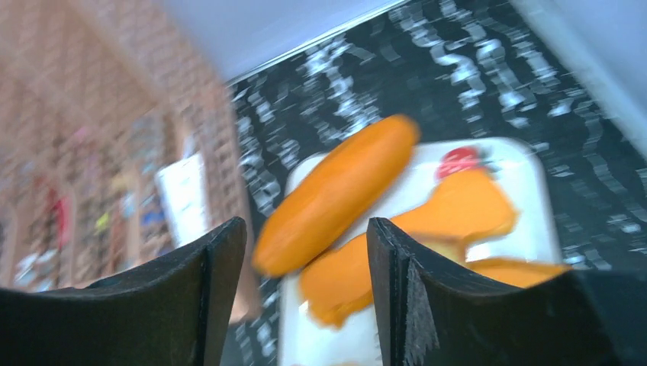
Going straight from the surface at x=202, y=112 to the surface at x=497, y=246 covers 0.339 m.
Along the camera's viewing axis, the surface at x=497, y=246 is 0.307 m out.
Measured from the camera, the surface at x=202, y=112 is 0.376 m away.
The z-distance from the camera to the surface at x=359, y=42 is 0.444 m.
